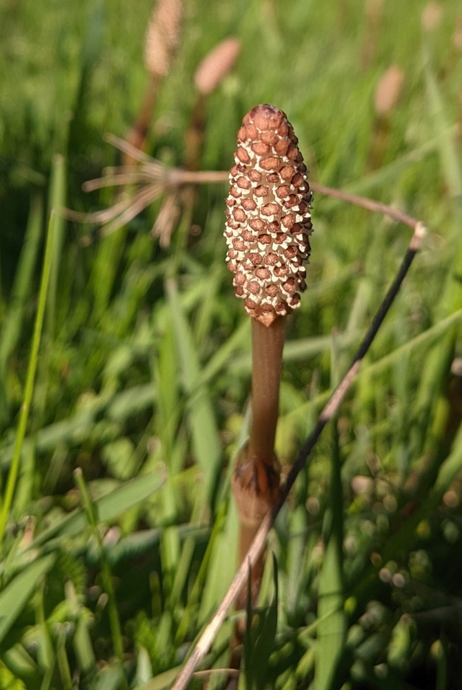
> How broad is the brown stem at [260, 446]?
0.004 m, roughly.
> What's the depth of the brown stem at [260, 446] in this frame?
0.138 m, roughly.
